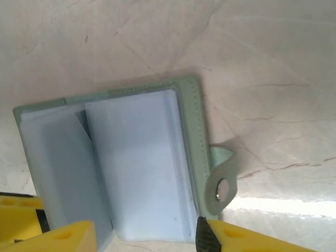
the wallet at [133, 165] L-R distance from jaws - Left 0.8 centimeters
the wallet at [133, 165] along-axis offset from the fingertips - 7.3 centimeters
